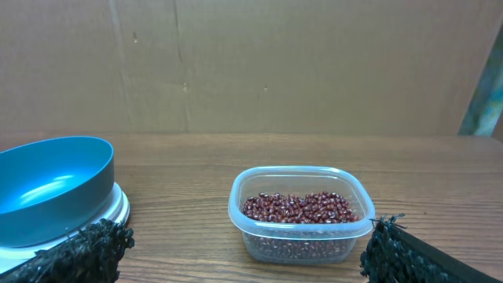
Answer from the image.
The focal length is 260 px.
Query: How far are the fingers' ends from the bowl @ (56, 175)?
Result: 15.6 inches.
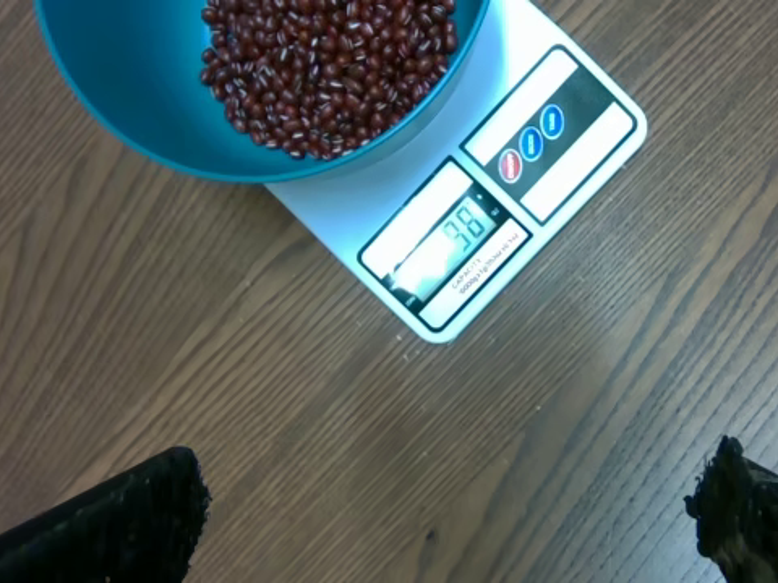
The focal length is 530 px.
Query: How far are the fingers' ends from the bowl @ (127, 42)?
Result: 9.0 inches.
